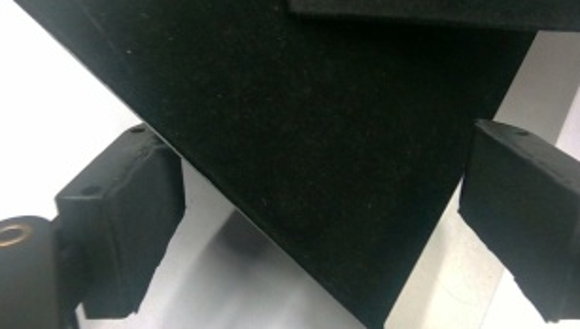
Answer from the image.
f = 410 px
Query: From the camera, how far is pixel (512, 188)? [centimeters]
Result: 8.4
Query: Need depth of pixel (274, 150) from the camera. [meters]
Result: 0.099
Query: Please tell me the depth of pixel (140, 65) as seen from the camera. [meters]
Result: 0.086
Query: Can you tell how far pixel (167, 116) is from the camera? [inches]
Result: 3.5
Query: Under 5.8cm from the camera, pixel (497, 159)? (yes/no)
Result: No.
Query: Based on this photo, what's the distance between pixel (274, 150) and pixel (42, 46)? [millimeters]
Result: 113
